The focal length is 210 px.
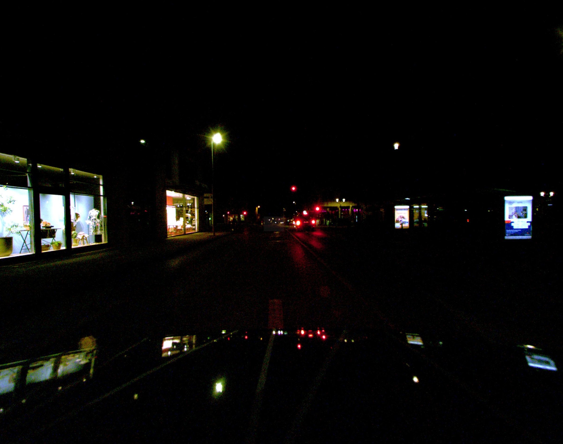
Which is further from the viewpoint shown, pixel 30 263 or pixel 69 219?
pixel 69 219

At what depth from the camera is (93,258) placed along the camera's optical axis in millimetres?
8241

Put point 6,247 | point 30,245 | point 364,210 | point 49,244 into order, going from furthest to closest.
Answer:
point 364,210, point 49,244, point 30,245, point 6,247

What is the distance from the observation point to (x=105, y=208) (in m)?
9.94

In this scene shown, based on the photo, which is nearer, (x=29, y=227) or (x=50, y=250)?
(x=29, y=227)

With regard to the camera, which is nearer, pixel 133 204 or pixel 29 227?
pixel 29 227

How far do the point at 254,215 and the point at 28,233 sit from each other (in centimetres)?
5522

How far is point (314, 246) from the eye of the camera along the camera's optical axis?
11840 millimetres

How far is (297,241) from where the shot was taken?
1399 cm

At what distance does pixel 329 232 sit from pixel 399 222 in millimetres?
5976

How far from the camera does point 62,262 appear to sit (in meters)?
7.44

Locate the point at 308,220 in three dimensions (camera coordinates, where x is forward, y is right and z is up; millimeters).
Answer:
(22265, 2855, 195)

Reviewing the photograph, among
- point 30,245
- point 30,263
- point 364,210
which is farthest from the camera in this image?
point 364,210

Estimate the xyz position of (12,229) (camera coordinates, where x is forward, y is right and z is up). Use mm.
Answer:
(7111, -9217, -249)

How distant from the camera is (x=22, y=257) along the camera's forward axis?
706 cm

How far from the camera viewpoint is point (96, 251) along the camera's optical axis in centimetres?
948

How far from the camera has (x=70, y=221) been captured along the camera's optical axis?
8.76 metres

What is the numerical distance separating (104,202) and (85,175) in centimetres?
147

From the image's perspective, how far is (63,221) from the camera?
26.3ft

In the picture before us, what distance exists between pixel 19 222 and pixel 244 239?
11.2 meters

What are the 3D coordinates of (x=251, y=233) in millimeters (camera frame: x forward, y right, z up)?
(23292, -3159, -1226)

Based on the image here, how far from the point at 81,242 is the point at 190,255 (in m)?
4.63

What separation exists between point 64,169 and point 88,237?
11.1 ft
